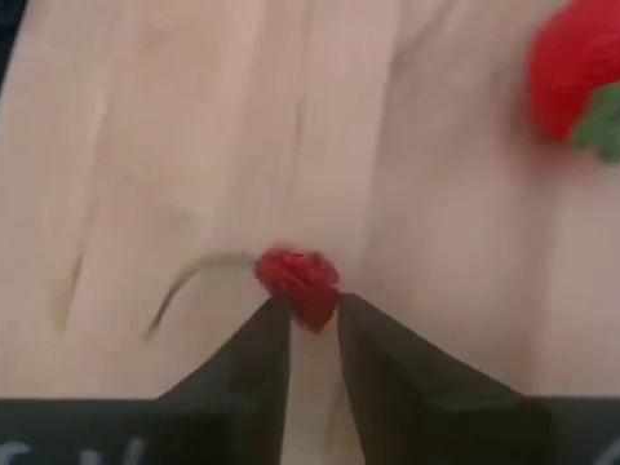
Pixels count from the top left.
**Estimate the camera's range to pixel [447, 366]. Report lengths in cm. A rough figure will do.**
Approximately 7 cm

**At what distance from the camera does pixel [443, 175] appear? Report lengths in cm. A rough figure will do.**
Approximately 13 cm

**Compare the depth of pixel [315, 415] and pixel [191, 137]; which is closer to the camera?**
Pixel [315, 415]

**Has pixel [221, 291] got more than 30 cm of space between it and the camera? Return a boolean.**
False

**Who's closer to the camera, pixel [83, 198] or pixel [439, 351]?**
Pixel [439, 351]

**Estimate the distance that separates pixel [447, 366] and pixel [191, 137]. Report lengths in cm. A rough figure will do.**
Approximately 11 cm

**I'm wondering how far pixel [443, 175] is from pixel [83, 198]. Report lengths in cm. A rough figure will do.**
Approximately 12 cm

